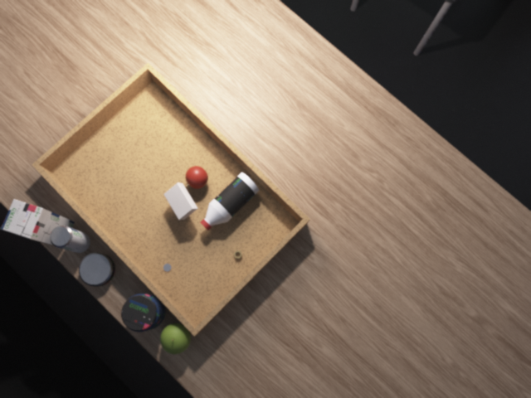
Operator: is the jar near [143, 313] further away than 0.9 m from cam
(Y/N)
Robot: Y
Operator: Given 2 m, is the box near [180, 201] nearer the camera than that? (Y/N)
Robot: Y
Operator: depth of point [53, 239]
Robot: Approximately 1.16 m
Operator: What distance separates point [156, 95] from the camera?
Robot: Approximately 1.37 m
